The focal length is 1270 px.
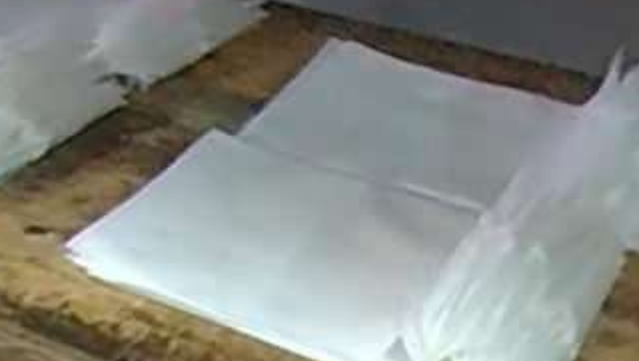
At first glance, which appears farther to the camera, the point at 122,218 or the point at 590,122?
the point at 590,122

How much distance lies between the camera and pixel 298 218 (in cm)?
76.1

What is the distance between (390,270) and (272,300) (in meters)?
0.076

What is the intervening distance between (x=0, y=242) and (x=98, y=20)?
0.258m

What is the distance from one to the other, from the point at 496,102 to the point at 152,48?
10.16 inches

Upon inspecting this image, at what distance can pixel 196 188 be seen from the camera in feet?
2.537

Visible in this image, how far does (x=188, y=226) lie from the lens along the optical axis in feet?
2.410

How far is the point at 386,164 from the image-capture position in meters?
0.865

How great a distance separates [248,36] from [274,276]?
36.4 centimetres

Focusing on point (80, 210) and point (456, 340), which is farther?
point (80, 210)

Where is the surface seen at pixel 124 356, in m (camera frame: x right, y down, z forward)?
(-0.102, 0.092, 0.659)

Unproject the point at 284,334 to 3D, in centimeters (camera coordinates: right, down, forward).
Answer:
(-1.9, 8.3, 68.8)

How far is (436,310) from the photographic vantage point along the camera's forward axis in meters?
0.635

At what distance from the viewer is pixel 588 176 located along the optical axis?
781mm

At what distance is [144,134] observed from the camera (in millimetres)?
882

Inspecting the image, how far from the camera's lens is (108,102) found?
88.2 cm

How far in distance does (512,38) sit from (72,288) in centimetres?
55.9

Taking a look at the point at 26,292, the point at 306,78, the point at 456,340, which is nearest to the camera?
the point at 456,340

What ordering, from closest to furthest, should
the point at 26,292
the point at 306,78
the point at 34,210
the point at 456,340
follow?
the point at 456,340 < the point at 26,292 < the point at 34,210 < the point at 306,78

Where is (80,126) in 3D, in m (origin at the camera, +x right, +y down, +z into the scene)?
(-0.163, -0.037, 0.858)

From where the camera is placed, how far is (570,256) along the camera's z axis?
2.371ft

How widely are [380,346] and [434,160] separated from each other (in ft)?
0.797
